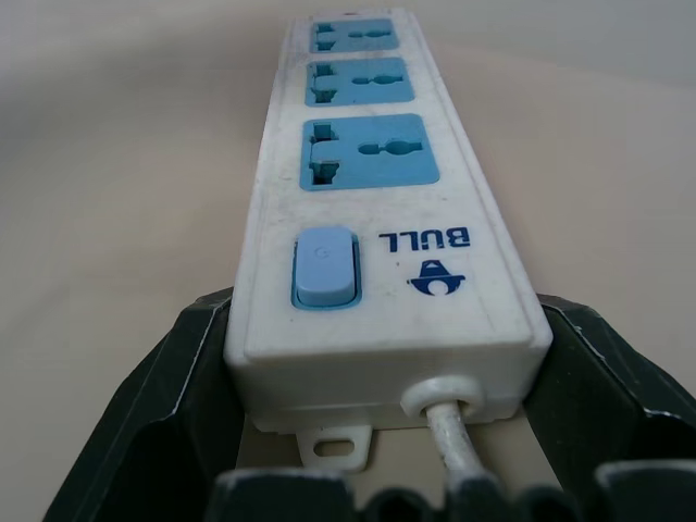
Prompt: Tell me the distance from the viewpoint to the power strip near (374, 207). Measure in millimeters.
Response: 91

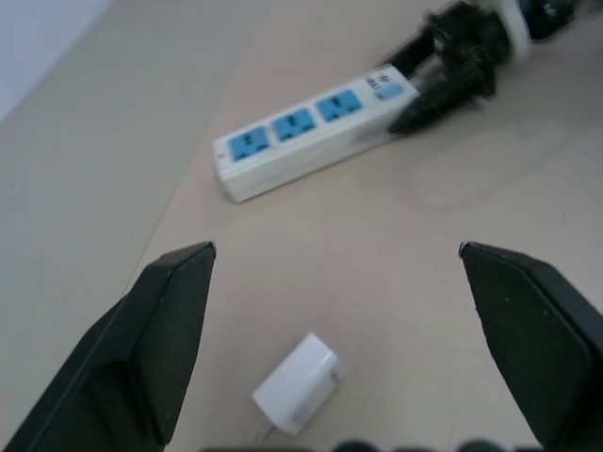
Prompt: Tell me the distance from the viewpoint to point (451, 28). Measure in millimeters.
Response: 271

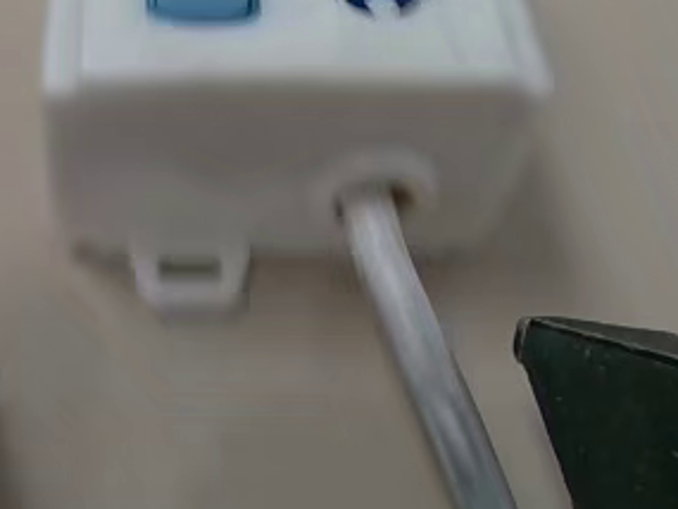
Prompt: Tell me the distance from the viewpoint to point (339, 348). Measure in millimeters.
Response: 127

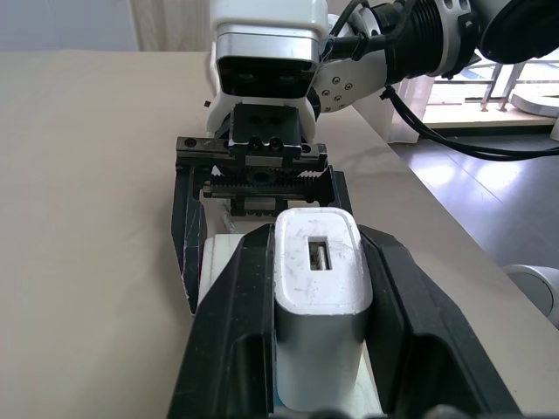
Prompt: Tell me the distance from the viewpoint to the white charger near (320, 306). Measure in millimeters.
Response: 72

